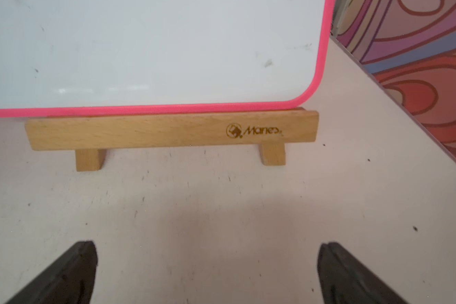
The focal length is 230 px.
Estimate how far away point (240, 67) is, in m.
0.169
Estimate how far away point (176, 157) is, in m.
0.201
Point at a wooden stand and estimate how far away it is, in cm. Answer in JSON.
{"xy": [90, 135], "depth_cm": 16.4}
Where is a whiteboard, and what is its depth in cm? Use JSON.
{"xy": [51, 16], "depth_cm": 15.1}
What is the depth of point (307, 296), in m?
0.141
